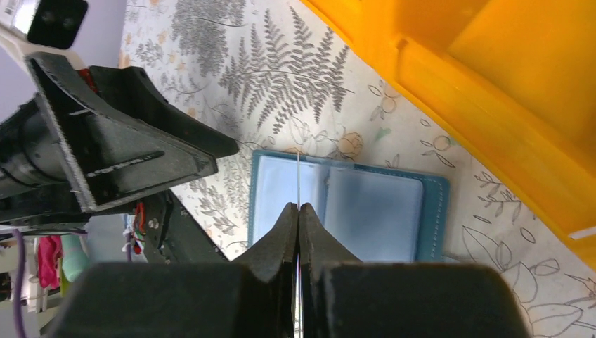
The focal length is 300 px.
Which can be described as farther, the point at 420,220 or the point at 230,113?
the point at 230,113

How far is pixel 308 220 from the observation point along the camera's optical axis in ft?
0.379

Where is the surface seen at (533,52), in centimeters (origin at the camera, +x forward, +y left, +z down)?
(13.1, -10.1, -5.2)

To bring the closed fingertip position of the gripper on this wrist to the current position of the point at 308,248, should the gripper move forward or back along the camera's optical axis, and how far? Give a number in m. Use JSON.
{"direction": "back", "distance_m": 0.062}

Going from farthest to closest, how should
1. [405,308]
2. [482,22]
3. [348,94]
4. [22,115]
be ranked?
1. [22,115]
2. [348,94]
3. [482,22]
4. [405,308]

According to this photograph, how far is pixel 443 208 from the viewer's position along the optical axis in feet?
0.504

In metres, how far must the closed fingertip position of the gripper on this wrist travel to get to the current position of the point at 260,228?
0.103

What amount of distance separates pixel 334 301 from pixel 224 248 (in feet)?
0.943

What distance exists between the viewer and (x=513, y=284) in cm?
13.9

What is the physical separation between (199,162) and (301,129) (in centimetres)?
7.8

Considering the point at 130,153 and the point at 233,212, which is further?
the point at 233,212

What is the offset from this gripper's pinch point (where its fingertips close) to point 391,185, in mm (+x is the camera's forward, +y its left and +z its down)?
(21, -51, -11)

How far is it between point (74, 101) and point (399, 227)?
21.5cm

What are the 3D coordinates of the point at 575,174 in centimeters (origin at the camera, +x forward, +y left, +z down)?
(9.1, -8.4, 0.1)

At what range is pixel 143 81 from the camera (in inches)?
10.50

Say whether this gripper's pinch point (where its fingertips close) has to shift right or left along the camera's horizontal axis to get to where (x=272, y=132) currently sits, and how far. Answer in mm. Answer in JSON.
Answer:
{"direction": "left", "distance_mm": 23}

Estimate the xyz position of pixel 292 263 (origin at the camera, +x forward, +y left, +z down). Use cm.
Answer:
(7.9, 0.2, 2.4)

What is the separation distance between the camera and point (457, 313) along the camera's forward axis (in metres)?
0.030

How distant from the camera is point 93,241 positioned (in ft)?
2.124

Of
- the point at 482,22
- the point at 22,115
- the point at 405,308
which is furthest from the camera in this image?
the point at 22,115

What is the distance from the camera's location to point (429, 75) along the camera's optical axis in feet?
0.397

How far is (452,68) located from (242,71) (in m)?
0.205

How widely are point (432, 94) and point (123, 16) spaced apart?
1.965ft

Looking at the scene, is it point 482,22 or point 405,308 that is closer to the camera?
point 405,308

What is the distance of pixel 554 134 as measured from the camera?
99 mm

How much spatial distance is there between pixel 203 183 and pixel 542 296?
29.0 centimetres

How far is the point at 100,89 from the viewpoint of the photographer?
0.762 ft
